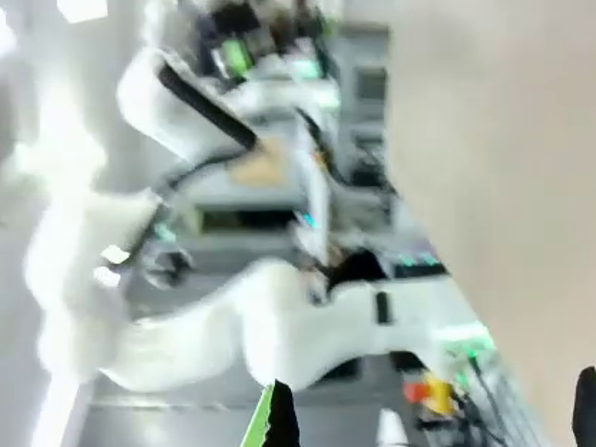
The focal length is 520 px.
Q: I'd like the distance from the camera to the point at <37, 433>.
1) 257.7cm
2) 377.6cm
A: 1) 257.7cm
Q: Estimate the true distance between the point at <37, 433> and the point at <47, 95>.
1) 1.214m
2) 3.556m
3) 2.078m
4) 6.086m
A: 3) 2.078m
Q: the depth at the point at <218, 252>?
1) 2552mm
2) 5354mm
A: 2) 5354mm
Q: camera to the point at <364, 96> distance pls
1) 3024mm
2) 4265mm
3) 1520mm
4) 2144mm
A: 4) 2144mm
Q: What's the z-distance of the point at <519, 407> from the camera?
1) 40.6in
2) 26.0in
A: 2) 26.0in
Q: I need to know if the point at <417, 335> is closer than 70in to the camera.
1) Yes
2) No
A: 1) Yes
